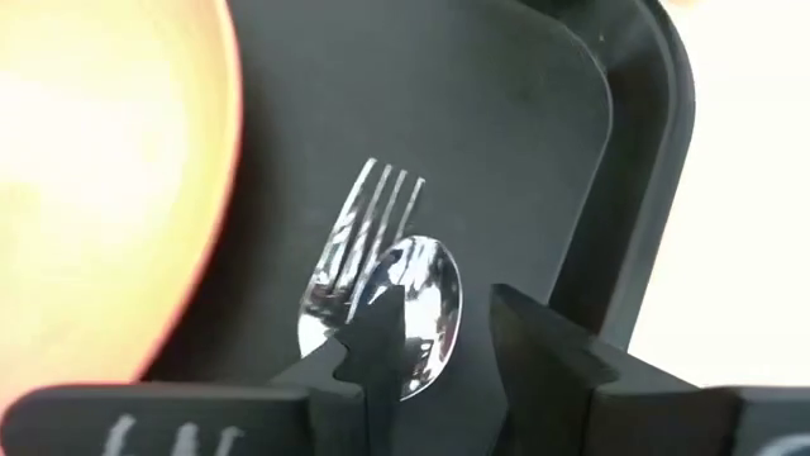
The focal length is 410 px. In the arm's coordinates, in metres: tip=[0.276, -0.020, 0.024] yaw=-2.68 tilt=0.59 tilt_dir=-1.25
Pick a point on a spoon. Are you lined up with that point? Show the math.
Spoon: pixel (428, 298)
Spot straight below the gripper: (431, 304)
Offset right in the image ≈ 0.000 m
Offset up in the image ≈ 0.002 m
Image right, in the arm's axes = (cos(yaw), sin(yaw)) = (cos(-2.68), sin(-2.68)) = (-0.895, -0.445)
Image up, in the arm's axes = (-sin(yaw), cos(yaw)) = (0.445, -0.895)
Move = offset right · image right + offset up · image up = 0.000 · (-0.895, -0.445) + 0.002 · (0.445, -0.895) = (0.001, -0.002) m
Target = tip + move = (0.276, -0.020) + (0.001, -0.002) = (0.277, -0.022) m
Distance to move = √(0.001² + (-0.002)²) = 0.002 m
Lined up (within 0.02 m)? 0.002 < 0.02, so yes
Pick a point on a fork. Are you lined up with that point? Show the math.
Fork: pixel (373, 202)
Spot straight below the gripper: (431, 304)
Offset right in the image ≈ -0.019 m
Offset up in the image ≈ 0.038 m
Image right, in the arm's axes = (cos(yaw), sin(yaw)) = (cos(-2.68), sin(-2.68)) = (-0.895, -0.445)
Image up, in the arm's axes = (-sin(yaw), cos(yaw)) = (0.445, -0.895)
Move = offset right · image right + offset up · image up = -0.019 · (-0.895, -0.445) + 0.038 · (0.445, -0.895) = (0.034, -0.026) m
Target = tip + move = (0.276, -0.020) + (0.034, -0.026) = (0.310, -0.046) m
Distance to move = √(0.034² + (-0.026)²) = 0.043 m
Lined up (within 0.02 m)? 0.043 ≥ 0.02, so no
